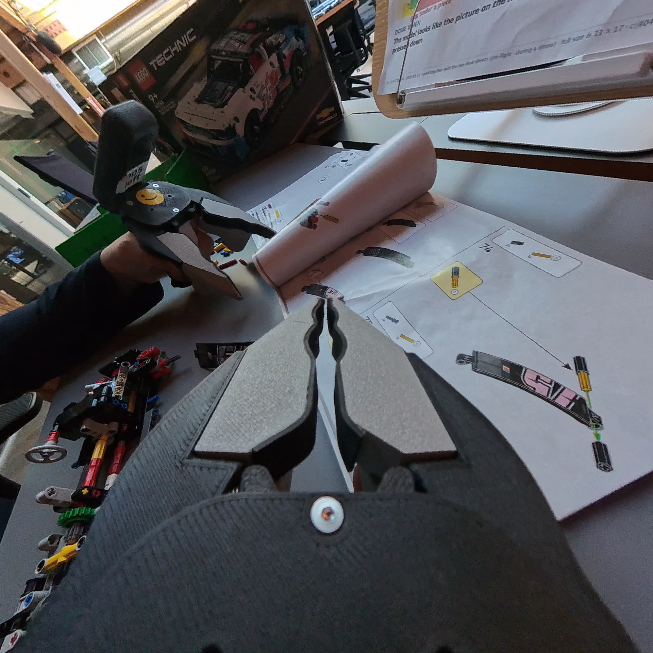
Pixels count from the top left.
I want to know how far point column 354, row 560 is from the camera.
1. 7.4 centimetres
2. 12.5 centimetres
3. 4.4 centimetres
3
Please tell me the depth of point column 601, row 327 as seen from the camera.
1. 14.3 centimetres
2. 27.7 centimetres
1
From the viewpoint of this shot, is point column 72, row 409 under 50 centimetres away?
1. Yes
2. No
1
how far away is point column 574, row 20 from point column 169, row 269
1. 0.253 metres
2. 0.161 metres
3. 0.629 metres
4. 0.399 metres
4
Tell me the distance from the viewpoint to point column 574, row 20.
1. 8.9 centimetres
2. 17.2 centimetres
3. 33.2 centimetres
2
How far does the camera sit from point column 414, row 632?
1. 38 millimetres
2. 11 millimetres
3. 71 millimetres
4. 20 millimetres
1
